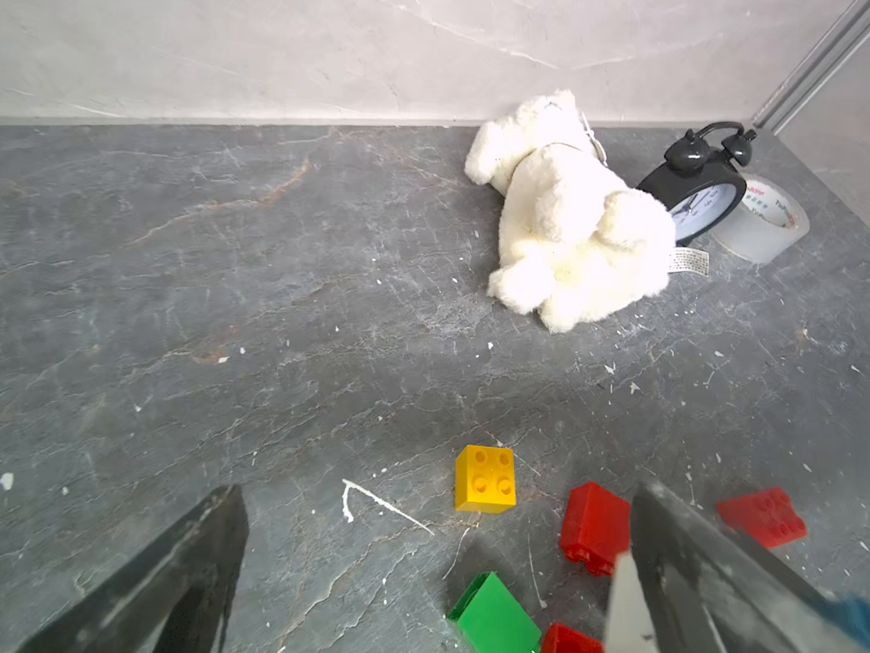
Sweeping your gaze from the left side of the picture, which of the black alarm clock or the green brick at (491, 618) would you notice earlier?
the green brick

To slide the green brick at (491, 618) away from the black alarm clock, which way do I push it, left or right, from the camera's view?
left

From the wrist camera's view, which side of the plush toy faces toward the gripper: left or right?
left

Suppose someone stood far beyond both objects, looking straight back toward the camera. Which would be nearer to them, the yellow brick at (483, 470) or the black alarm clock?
the black alarm clock

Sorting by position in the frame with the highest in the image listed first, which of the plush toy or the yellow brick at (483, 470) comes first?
the plush toy

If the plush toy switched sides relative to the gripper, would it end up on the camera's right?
no

